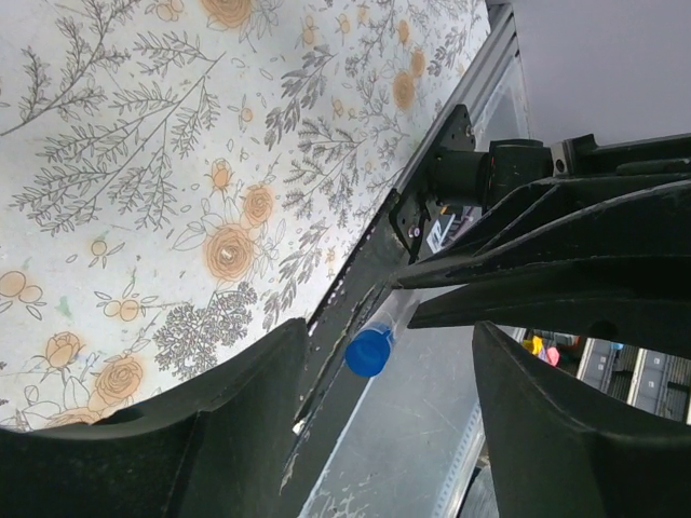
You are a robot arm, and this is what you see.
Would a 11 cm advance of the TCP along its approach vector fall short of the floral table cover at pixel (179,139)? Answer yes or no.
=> Yes.
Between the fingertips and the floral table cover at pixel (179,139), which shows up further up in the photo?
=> In the photo, the floral table cover at pixel (179,139) appears further up.
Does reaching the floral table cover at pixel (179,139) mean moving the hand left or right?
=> Left, judging by the image.
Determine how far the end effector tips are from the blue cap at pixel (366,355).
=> Approximately 1.4 cm.
